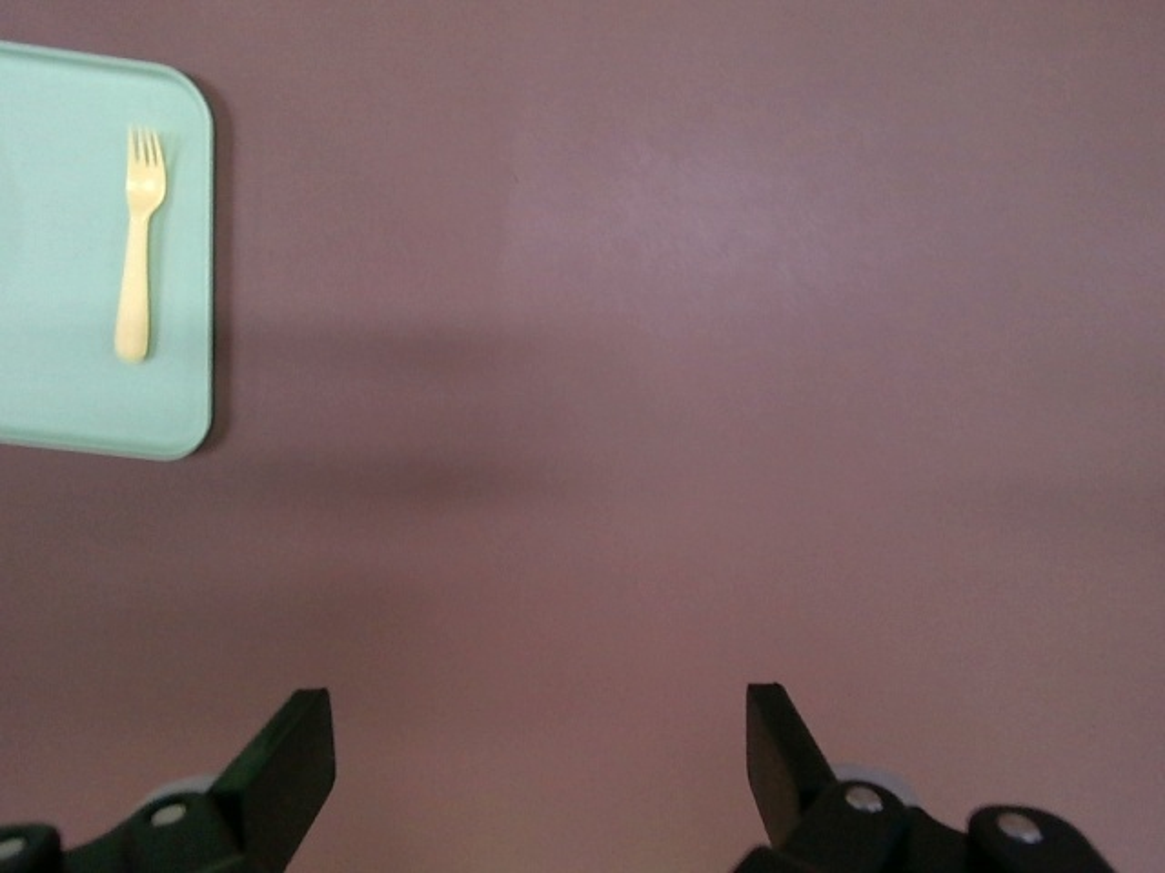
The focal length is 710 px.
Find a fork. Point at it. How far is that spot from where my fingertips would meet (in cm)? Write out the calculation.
Where the fingertips would meet: at (540, 695), depth: about 16.4 cm
Fork: at (137, 239), depth: about 48.2 cm
Forward = object depth - fingertip depth = 48.2 - 16.4 = 31.8 cm
Right of the fingertips: about -30.0 cm
Down from the fingertips: about -19.8 cm
Total distance = sqrt(forward^2 + right^2 + down^2) = sqrt(31.8^2 + (-30.0)^2 + (-19.8)^2) = 48.0 cm
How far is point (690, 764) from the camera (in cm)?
59.6
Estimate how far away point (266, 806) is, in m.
0.118
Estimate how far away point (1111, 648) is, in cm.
57.4
